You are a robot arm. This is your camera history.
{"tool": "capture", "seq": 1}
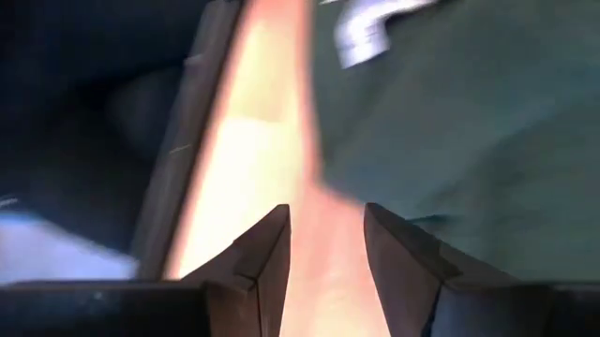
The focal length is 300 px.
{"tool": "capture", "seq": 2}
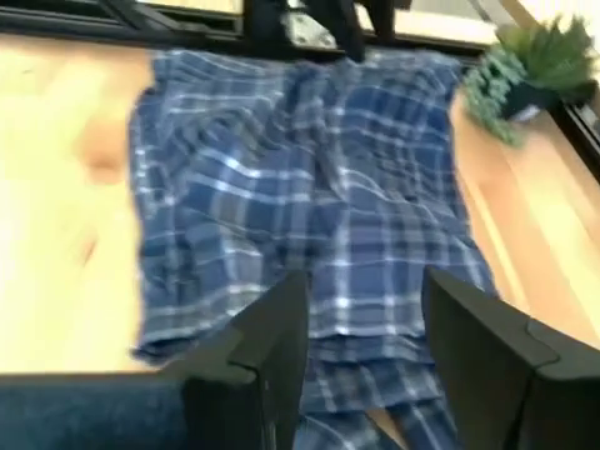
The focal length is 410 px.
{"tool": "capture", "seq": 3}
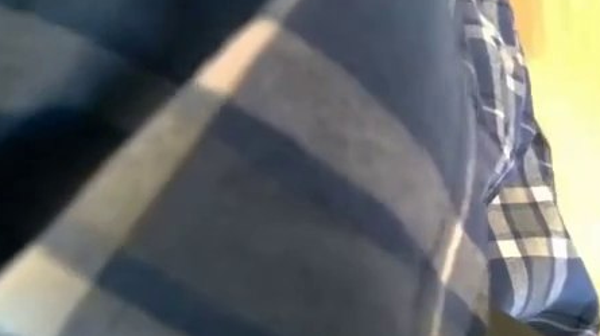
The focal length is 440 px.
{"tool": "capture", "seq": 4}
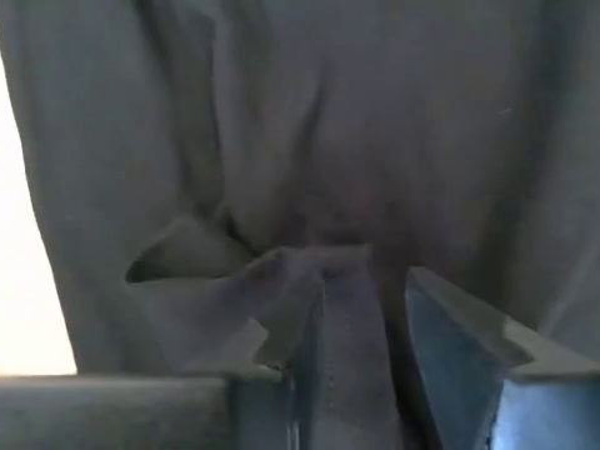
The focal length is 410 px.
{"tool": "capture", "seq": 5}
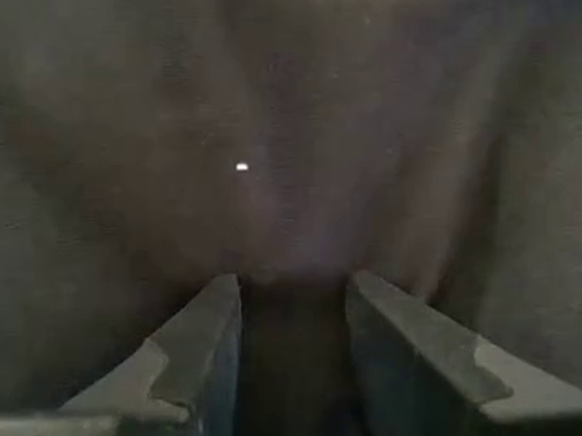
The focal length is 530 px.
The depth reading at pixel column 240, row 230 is 11.2 cm.
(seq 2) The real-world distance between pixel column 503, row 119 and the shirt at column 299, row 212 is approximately 31.3 cm.
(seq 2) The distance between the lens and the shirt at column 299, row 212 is 27.7 cm.
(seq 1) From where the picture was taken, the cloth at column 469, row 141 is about 15.1 cm away.
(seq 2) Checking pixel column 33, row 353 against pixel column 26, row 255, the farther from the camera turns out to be pixel column 26, row 255.
